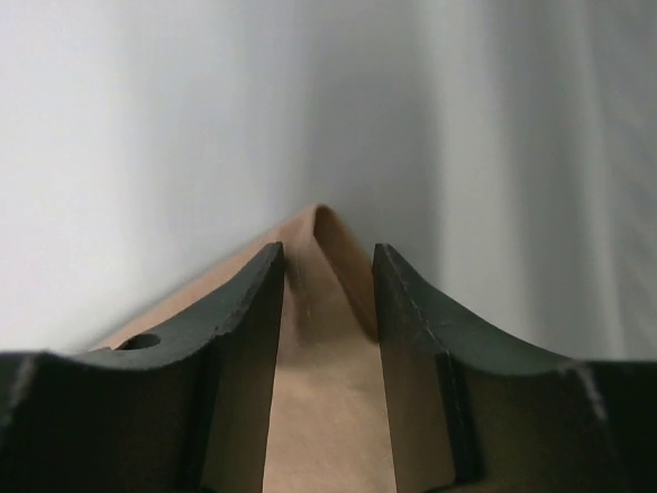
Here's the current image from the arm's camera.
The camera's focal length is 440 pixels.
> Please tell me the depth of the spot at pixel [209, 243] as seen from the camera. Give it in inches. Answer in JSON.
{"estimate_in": 6.6}
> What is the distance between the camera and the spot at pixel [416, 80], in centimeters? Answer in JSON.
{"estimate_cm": 14.6}
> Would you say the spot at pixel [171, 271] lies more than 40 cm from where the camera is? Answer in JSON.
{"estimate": false}
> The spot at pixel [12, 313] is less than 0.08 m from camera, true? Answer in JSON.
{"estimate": false}
